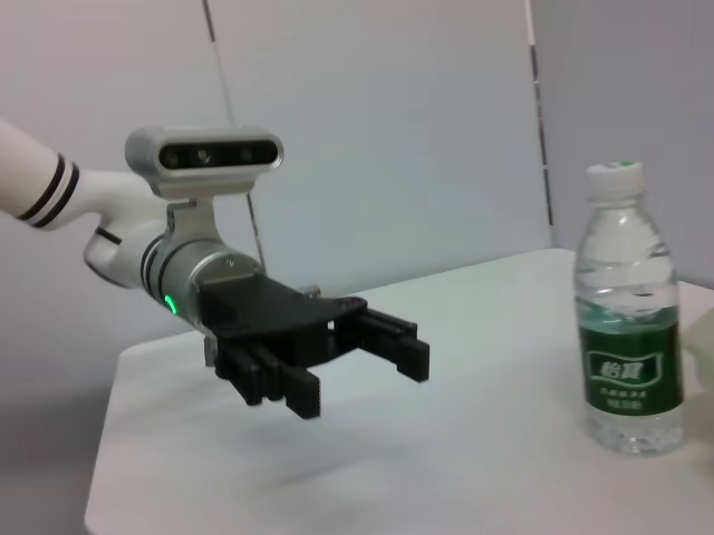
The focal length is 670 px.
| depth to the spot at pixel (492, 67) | 889 mm |
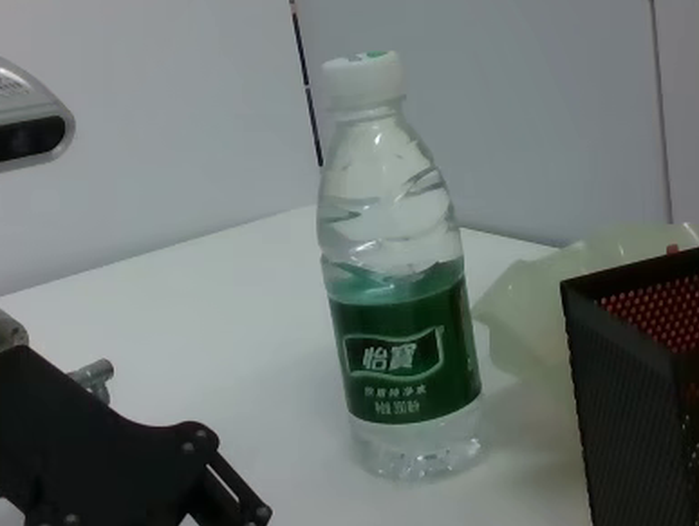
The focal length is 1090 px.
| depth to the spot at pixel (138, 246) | 935 mm |
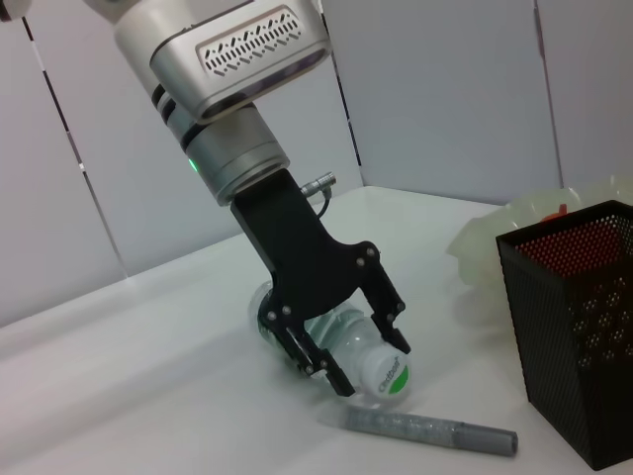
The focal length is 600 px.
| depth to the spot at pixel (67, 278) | 843 mm |
